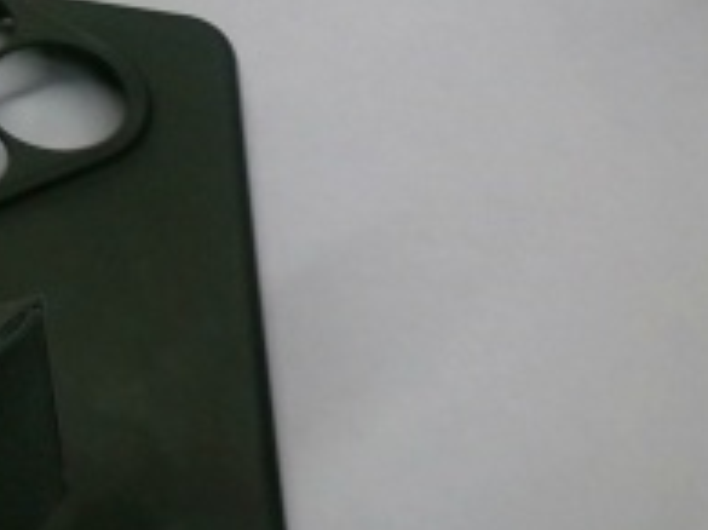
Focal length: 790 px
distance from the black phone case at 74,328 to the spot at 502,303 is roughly 4.1 in
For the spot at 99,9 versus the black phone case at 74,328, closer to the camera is the black phone case at 74,328.
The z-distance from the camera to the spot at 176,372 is 6.1 in.
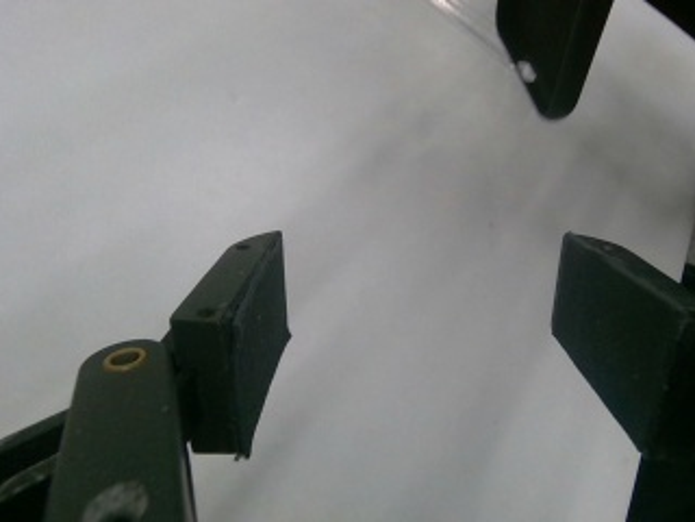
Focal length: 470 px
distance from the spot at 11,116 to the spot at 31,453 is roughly 6.6 in
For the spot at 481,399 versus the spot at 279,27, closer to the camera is the spot at 481,399.
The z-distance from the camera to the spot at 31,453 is 2.5 in.
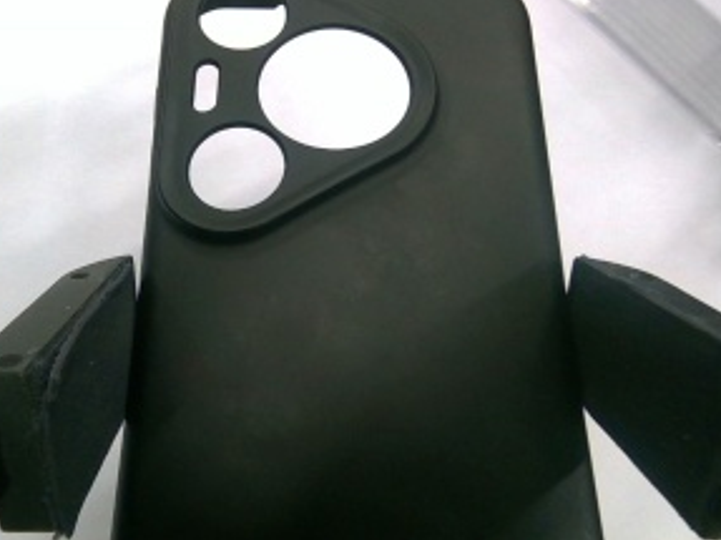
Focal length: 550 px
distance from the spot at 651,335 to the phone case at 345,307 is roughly 1.6 in
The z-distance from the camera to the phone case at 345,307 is 3.3 in.
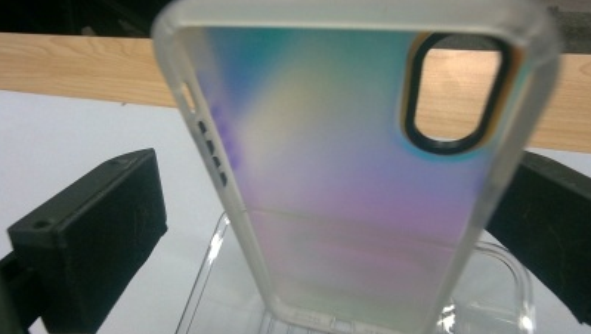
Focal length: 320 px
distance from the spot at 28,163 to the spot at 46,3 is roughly 50.0 in
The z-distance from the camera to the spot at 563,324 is 5.5 in.
